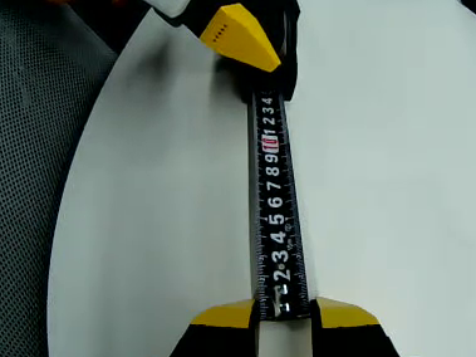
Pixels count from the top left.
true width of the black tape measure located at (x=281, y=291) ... 2.2 centimeters
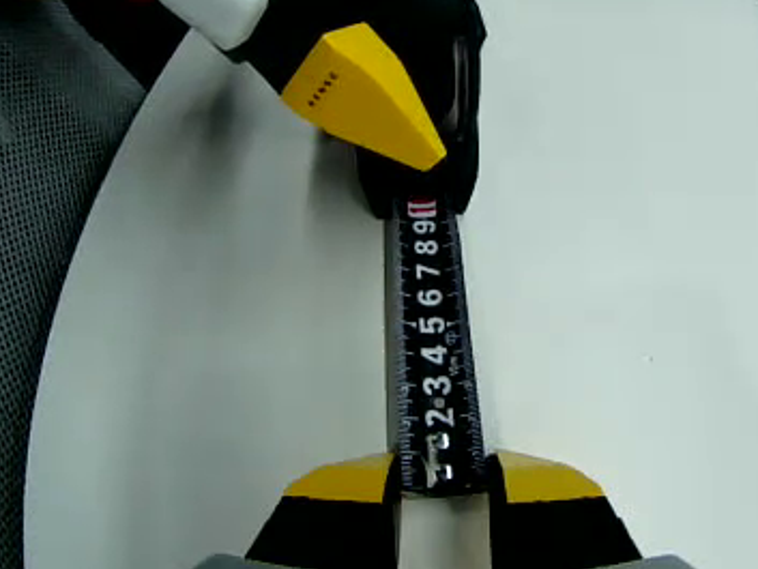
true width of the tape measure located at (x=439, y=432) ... 2.4 centimeters
